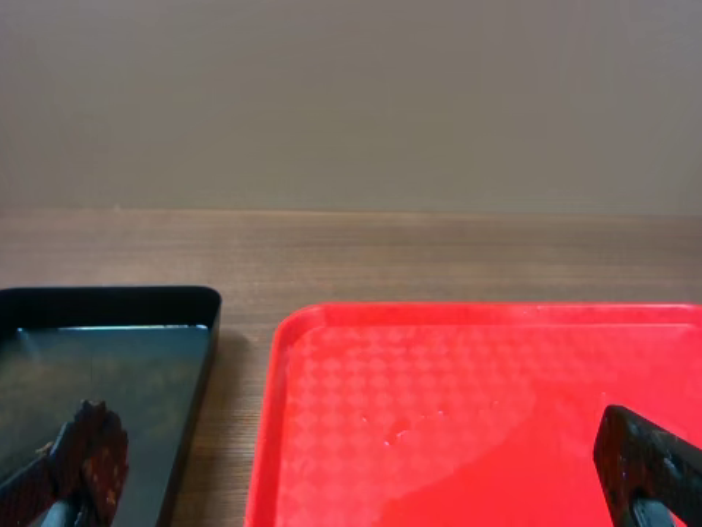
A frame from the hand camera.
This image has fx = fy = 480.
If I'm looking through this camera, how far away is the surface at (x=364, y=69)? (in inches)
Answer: 20.8 inches
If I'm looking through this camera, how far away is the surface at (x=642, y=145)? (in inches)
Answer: 23.1 inches
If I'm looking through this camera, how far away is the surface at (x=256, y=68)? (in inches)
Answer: 20.6 inches
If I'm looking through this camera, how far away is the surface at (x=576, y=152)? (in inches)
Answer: 23.2 inches
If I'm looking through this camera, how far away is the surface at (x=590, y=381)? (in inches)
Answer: 13.8 inches
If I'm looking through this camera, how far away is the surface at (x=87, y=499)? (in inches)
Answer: 3.3 inches
